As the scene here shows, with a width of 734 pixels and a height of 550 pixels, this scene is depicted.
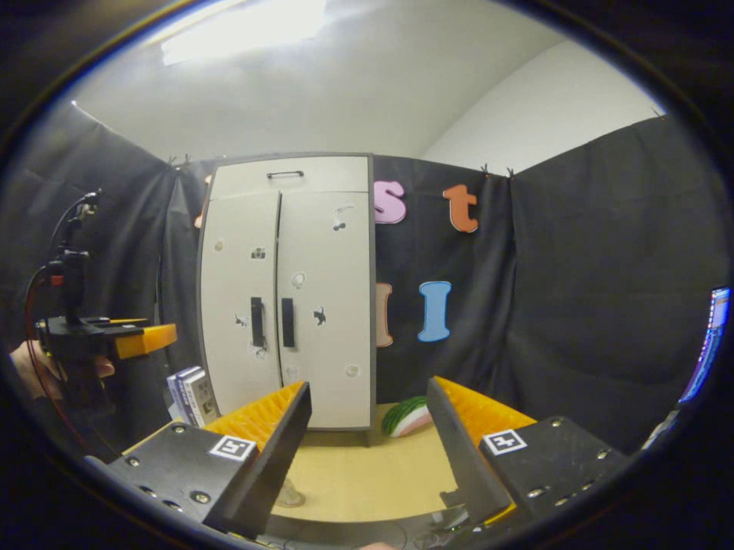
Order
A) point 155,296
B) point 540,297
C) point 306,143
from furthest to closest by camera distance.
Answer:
1. point 306,143
2. point 540,297
3. point 155,296

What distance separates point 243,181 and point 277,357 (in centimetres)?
62.2

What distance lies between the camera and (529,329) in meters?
0.963

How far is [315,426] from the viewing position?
0.595 meters

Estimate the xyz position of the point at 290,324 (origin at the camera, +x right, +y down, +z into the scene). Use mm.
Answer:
(-197, 145, 601)

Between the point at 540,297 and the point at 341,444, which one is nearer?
the point at 341,444

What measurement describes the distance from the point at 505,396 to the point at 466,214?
1101 millimetres

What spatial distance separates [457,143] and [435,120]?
0.485 metres

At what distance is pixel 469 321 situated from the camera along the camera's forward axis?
1.082m

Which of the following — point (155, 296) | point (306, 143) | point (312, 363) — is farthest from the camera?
point (306, 143)

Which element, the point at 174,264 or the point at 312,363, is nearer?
the point at 312,363

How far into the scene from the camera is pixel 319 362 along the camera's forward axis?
0.613 meters

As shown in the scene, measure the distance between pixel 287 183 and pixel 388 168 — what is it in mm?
634

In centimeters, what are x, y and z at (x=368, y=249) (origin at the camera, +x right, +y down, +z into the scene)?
(0.3, -8.0, 66.6)

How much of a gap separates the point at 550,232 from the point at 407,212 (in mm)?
705

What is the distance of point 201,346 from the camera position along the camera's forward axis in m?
0.572

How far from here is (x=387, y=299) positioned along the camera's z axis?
1053mm

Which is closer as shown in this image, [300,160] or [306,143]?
[300,160]

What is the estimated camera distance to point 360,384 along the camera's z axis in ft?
2.038

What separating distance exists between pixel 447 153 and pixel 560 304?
2.038 meters

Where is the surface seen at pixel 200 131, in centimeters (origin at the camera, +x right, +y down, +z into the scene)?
(-182.5, -182.0, 177.9)

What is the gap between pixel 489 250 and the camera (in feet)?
3.669

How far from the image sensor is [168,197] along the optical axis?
83.4cm
